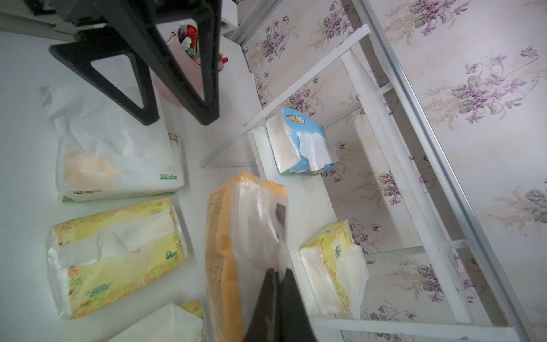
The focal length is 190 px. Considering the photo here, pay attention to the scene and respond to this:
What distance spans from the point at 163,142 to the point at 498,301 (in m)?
0.685

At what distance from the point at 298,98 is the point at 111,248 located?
23.24 inches

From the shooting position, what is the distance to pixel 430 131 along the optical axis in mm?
417

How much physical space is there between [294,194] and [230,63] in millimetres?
505

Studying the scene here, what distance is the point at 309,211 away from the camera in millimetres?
364

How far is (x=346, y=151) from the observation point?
571mm

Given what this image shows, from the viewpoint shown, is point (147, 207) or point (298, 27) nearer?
point (147, 207)

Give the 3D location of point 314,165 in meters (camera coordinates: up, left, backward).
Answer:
(0.007, -0.065, -0.315)

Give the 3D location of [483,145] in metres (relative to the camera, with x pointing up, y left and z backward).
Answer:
(0.048, -0.440, -0.405)

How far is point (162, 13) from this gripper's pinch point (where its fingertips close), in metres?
0.139

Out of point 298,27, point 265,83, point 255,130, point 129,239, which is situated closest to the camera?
point 129,239

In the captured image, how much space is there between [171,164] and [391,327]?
352 millimetres

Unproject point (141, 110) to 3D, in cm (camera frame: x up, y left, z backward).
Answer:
(5.5, 13.3, -18.9)

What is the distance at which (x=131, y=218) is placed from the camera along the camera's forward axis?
0.822ft

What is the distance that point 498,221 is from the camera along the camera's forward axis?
40.0 cm

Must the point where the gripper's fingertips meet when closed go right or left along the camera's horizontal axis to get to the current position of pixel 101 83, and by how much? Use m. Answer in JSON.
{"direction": "left", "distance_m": 0.151}

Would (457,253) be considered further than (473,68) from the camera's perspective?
Yes

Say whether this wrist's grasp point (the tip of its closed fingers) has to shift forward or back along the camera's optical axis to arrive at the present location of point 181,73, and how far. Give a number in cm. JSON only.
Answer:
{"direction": "forward", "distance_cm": 2.4}

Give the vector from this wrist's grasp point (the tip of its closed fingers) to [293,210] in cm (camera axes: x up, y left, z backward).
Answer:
(-1.4, -3.1, -23.2)

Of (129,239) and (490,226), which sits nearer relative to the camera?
(129,239)

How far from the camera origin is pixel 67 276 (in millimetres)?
197

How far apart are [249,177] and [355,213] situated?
0.537 metres

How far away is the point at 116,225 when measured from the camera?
0.770ft

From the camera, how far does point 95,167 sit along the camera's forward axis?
0.245 meters

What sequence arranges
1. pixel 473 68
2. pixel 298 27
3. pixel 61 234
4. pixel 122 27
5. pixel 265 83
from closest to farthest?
1. pixel 122 27
2. pixel 61 234
3. pixel 473 68
4. pixel 298 27
5. pixel 265 83

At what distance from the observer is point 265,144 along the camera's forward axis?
0.332m

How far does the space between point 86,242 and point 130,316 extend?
116mm
